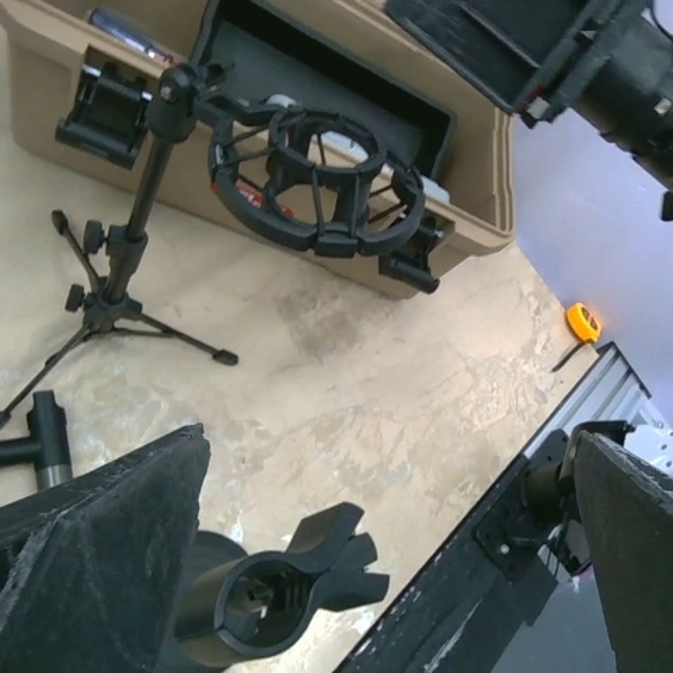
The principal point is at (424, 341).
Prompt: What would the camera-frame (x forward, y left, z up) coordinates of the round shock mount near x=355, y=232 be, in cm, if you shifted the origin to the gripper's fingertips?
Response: (10.7, 2.1, 7.1)

